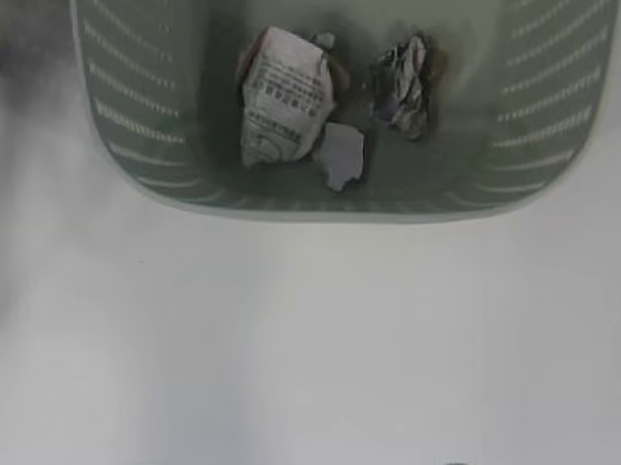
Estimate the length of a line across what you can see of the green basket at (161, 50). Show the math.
Physical size ≈ 14.6 cm
Opposite edges: (90, 105), (598, 105)
Apparent size = 598 − 90 = 508 px
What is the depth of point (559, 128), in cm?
23.8
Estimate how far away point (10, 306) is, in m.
0.314
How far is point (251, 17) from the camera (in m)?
0.304
